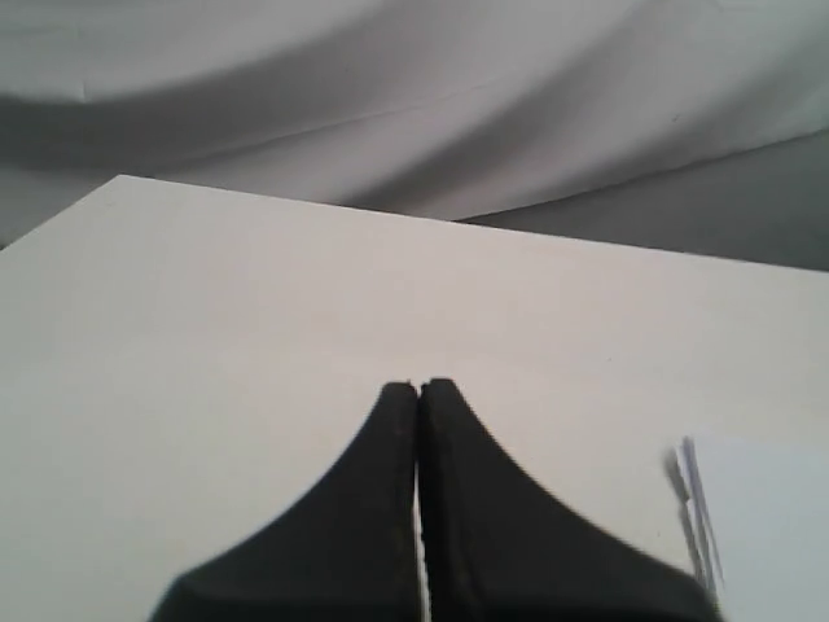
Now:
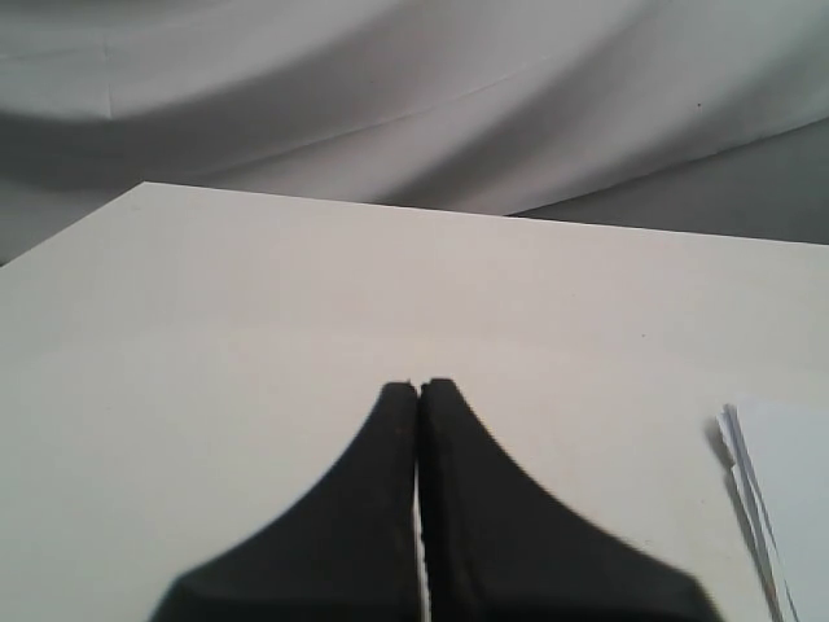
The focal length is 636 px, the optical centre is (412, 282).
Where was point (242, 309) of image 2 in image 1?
[219, 317]
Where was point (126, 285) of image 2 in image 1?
[101, 286]
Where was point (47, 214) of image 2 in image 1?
[17, 194]
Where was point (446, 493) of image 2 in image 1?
on the gripper
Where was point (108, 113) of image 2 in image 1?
[83, 96]
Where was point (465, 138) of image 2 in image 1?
[448, 137]
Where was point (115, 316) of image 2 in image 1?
[90, 321]
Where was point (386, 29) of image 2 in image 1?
[373, 26]
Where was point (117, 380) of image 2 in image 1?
[92, 392]
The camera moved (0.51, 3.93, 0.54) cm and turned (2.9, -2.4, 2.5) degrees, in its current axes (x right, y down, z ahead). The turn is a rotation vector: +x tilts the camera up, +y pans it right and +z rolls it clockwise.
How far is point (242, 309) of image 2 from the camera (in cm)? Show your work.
Match in image 1: (219, 317)
Lens distortion: small
Corrected for the turn = (219, 317) rotated by (-2.9, 2.4, -2.5) degrees = (249, 357)
Parallax in y = 357 − 309 = 48 px
Pixels from centre = 357 − 282 = 75 px
Depth = (focal length × move down − pixels from centre × move ahead) ÷ parallax = (636 × 3.93 − 75 × 0.54) ÷ 48 = (2499.48 − 40.5) ÷ 48 = 2458.98 ÷ 48 = 51.2 cm
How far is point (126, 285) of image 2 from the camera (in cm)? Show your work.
Match in image 1: (101, 286)
Lens distortion: small
Corrected for the turn = (101, 286) rotated by (-2.9, 2.4, -2.5) degrees = (134, 331)
Parallax in y = 331 − 285 = 46 px
Pixels from centre = 331 − 282 = 49 px
Depth = (focal length × move down − pixels from centre × move ahead) ÷ parallax = (636 × 3.93 − 49 × 0.54) ÷ 46 = (2499.48 − 26.46) ÷ 46 = 2473.02 ÷ 46 = 53.8 cm
